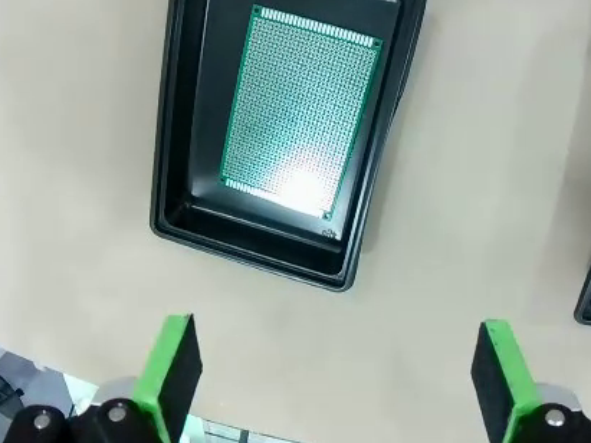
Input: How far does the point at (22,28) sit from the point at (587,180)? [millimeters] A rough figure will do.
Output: Around 411mm.
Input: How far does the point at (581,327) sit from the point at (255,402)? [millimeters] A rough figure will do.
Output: Around 272mm.
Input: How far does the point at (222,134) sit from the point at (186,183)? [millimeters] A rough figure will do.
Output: Around 45mm.
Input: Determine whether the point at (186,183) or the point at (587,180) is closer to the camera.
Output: The point at (587,180).
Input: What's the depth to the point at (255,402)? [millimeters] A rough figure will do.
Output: Around 428mm.
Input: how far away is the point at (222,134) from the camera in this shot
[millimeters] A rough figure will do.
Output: Around 327mm.
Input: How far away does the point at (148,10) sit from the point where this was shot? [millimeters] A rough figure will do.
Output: Around 305mm.
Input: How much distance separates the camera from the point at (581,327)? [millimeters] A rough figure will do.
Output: Around 316mm.
